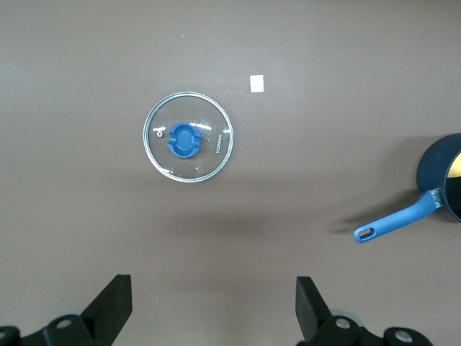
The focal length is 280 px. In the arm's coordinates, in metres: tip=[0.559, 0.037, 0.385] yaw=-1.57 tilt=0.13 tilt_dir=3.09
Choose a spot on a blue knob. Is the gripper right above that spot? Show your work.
Blue knob: pixel (184, 135)
Spot straight below the gripper: (228, 164)
Error right in the picture ≈ -0.076 m
Error up in the picture ≈ 0.061 m
Picture right, in the arm's axes = (cos(yaw), sin(yaw)) = (cos(-1.57), sin(-1.57)) = (0.001, -1.000)
Picture up, in the arm's axes = (-sin(yaw), cos(yaw)) = (1.000, 0.001)
Move = error right × picture right + error up × picture up = -0.076 × (0.001, -1.000) + 0.061 × (1.000, 0.001) = (0.061, 0.076) m
Goal = tip + move = (0.559, 0.037) + (0.061, 0.076) = (0.620, 0.113) m
Length of the move = √(0.061² + 0.076²) = 0.097 m
Lined up (within 0.02 m)? 0.097 ≥ 0.02, so no
